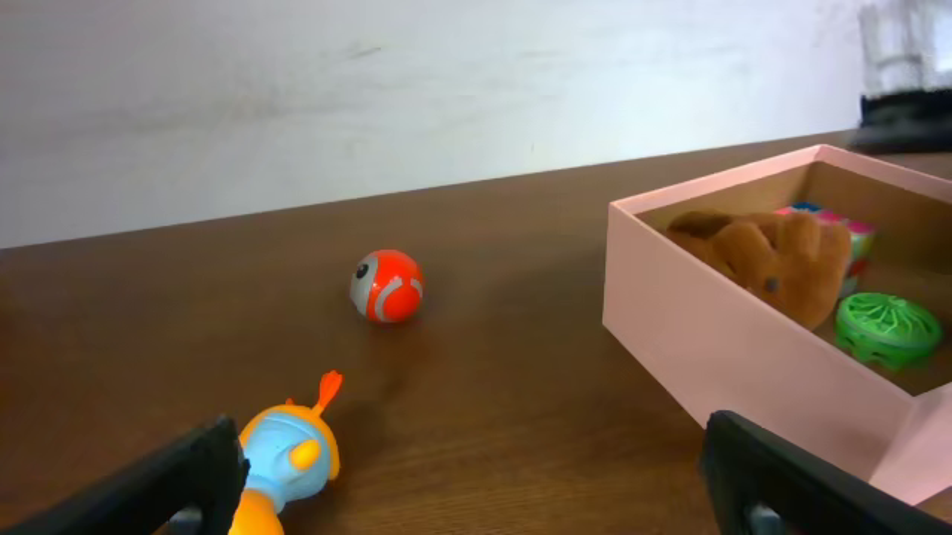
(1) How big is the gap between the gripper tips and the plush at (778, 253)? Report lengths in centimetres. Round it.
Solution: Estimated at 29 centimetres.
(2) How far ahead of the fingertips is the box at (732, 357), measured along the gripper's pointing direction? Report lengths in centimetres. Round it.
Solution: 13 centimetres more.
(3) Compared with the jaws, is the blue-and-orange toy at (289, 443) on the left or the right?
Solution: Left, as far as I can tell.
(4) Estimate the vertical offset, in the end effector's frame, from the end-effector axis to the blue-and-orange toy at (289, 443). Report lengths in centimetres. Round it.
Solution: The up/down offset of the blue-and-orange toy at (289, 443) from the tool axis, in the tool frame, is 12 centimetres down.
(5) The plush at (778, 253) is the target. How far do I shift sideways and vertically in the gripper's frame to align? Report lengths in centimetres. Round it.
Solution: The alignment correction needed for the plush at (778, 253) in the gripper's frame is 19 centimetres to the right and 6 centimetres down.
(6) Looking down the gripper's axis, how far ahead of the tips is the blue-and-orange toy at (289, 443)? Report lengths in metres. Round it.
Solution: The blue-and-orange toy at (289, 443) is 0.11 metres ahead.
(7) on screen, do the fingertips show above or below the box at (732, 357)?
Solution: The fingertips appear below the box at (732, 357) in the picture.
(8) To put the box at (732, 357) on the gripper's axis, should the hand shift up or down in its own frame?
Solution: In the end effector's frame, pointing straight at the box at (732, 357) requires the gripper to move down.
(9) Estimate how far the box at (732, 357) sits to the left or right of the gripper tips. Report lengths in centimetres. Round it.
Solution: Roughly 13 centimetres to the right for the box at (732, 357).
